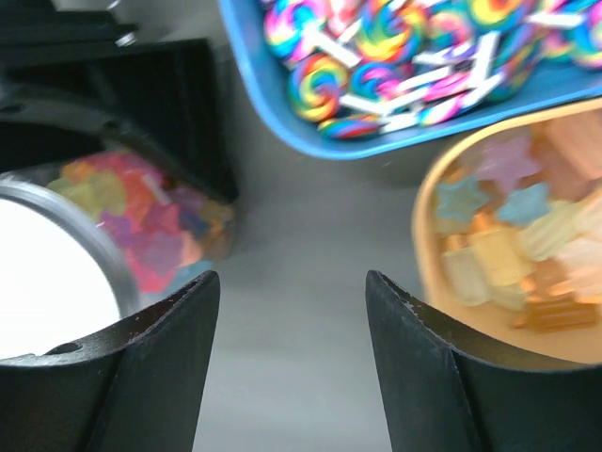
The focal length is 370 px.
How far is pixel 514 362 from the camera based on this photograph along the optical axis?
7.1 centimetres

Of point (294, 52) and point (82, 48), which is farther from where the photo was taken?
point (294, 52)

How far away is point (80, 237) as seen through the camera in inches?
4.92

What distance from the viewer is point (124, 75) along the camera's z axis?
135 millimetres

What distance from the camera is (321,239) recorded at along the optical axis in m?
0.21

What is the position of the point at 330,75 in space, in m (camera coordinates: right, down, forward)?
(0.012, -0.063, 0.150)

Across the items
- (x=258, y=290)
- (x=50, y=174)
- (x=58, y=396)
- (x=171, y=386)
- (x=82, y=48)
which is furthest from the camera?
(x=258, y=290)

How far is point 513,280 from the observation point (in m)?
0.17

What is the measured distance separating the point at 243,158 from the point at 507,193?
131mm

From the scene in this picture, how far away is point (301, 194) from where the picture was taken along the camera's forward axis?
201mm

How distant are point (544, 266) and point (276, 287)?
0.14m

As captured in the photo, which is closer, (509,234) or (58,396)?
(58,396)

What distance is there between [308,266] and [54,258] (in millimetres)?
128

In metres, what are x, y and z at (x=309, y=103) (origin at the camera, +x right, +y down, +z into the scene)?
(0.004, -0.053, 0.156)

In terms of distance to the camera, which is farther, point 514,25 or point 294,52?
point 294,52

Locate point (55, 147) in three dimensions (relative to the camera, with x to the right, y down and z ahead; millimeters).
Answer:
(-140, -46, 207)

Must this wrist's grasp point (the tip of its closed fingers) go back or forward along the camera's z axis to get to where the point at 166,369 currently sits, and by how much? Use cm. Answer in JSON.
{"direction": "back", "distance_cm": 6.1}

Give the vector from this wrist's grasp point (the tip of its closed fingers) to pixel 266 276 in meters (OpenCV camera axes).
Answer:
(-0.018, 0.009, 0.081)

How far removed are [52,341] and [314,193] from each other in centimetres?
13.3

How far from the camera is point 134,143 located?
0.485ft

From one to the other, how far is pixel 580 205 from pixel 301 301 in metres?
0.15

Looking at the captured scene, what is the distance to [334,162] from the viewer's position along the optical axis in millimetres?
188

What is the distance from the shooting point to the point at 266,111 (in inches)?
5.69

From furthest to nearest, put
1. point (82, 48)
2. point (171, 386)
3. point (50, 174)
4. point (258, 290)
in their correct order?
point (258, 290), point (50, 174), point (82, 48), point (171, 386)

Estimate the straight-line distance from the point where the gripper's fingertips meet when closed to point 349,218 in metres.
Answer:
0.06

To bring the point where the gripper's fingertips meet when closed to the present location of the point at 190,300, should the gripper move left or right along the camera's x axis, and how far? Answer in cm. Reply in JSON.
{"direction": "left", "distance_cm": 2.9}

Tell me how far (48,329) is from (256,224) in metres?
0.11
